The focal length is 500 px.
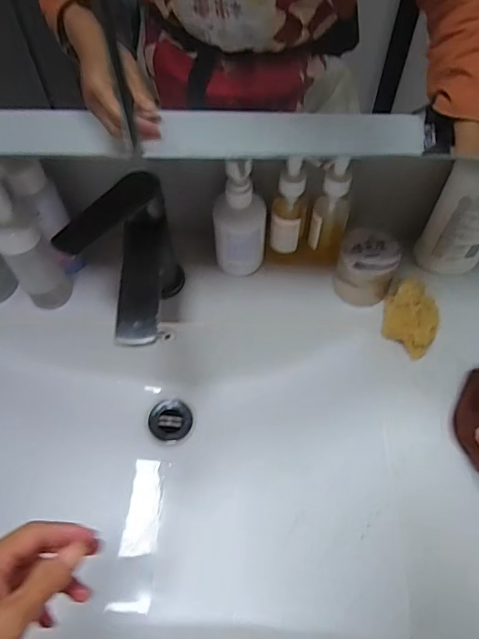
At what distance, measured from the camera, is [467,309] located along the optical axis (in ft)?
1.881

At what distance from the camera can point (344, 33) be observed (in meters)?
0.799

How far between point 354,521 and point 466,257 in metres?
0.320

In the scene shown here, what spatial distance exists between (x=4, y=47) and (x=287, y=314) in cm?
148.3

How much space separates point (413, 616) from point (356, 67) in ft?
5.864

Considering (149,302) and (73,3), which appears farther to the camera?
(73,3)

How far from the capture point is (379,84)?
5.939ft

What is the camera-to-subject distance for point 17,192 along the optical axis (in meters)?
0.485

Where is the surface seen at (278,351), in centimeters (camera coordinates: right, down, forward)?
(4.7, 3.8, 60.3)

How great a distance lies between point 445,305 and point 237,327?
245 mm

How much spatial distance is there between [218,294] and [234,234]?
0.094 metres

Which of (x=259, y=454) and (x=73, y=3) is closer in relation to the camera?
(x=259, y=454)

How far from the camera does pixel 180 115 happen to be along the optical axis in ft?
2.506

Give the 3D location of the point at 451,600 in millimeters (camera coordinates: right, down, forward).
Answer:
(187, 247, 438)

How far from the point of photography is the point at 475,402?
50.4cm

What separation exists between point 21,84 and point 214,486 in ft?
5.151

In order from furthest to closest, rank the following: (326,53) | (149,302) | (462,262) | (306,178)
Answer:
(326,53) → (462,262) → (306,178) → (149,302)

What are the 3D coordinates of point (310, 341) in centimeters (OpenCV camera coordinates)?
(8.4, 2.6, 58.9)

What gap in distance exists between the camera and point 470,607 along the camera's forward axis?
43.2 centimetres

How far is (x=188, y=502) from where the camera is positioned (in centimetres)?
59.8

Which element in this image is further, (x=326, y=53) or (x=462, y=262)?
(x=326, y=53)

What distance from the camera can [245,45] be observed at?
2.240ft

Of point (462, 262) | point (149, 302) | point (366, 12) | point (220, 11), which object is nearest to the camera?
point (149, 302)
